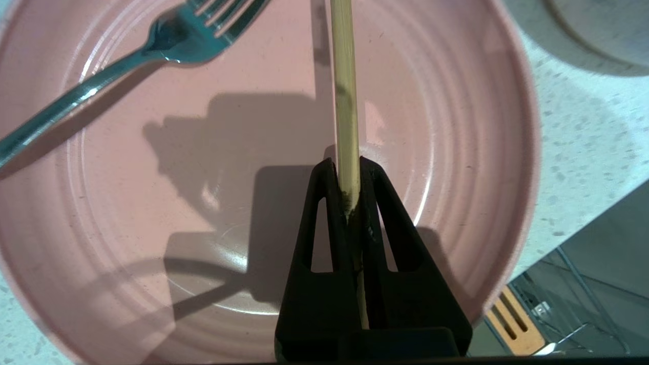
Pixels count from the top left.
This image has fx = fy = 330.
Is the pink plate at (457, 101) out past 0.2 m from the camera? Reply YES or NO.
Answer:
NO
